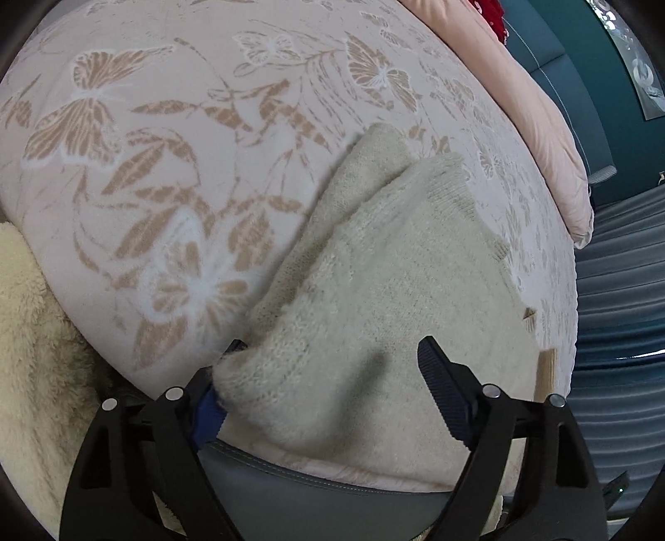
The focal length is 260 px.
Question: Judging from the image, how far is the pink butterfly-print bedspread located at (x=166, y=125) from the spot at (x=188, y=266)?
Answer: 9.0 centimeters

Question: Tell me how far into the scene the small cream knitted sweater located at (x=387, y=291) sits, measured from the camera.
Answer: 16.2 centimeters

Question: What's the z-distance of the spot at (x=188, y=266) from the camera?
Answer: 11.5 centimeters

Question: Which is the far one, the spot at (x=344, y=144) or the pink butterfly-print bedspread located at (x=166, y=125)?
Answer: the spot at (x=344, y=144)

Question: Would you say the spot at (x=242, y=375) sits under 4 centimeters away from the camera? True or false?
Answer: false

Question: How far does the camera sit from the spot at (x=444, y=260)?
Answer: 19.8 centimeters

